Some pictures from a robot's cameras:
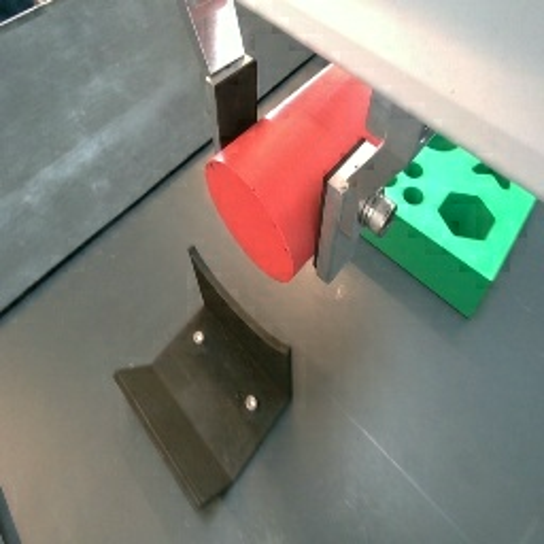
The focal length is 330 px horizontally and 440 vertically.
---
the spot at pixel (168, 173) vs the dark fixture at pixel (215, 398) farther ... spot at pixel (168, 173)
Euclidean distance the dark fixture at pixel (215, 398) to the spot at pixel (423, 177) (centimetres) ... 27.9
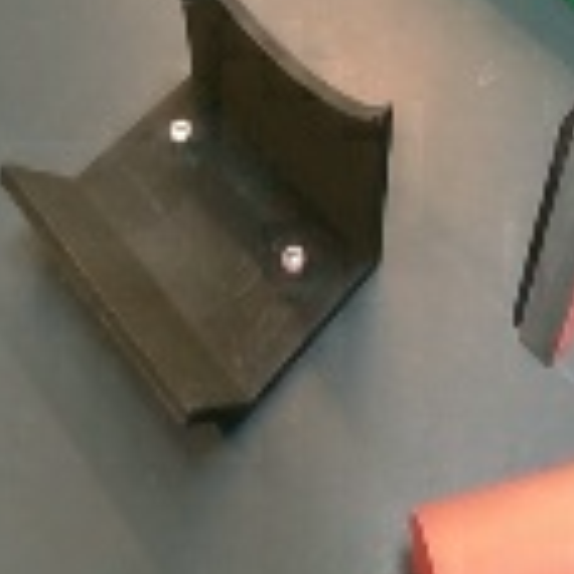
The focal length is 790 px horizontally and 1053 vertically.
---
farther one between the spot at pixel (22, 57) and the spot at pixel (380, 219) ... spot at pixel (22, 57)
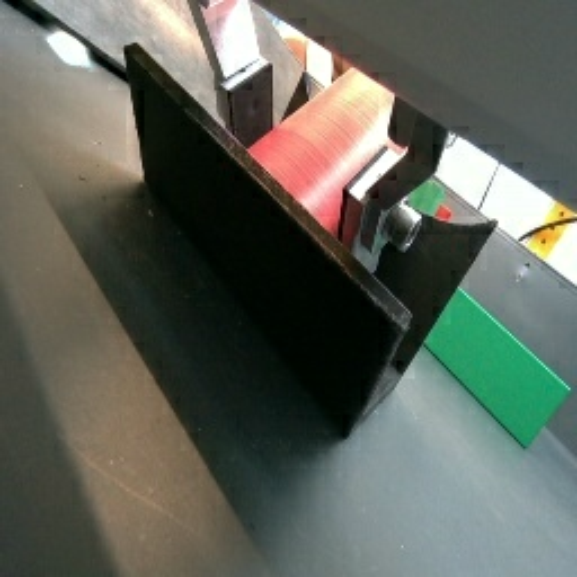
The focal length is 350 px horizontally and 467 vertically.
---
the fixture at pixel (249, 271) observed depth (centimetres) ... 11.6
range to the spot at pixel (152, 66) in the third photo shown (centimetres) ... 12.0
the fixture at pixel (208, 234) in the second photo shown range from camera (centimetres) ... 34.6
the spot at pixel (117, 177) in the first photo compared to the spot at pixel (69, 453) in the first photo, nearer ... spot at pixel (69, 453) in the first photo
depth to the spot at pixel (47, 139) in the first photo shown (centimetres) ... 40.0
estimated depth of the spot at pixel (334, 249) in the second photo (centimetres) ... 34.0
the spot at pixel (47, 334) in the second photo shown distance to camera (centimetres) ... 33.7
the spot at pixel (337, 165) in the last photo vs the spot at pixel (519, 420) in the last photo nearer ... spot at pixel (337, 165) in the last photo
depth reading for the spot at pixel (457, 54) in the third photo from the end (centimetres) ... 6.0
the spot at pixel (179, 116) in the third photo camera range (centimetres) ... 11.3
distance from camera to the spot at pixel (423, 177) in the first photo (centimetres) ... 35.8
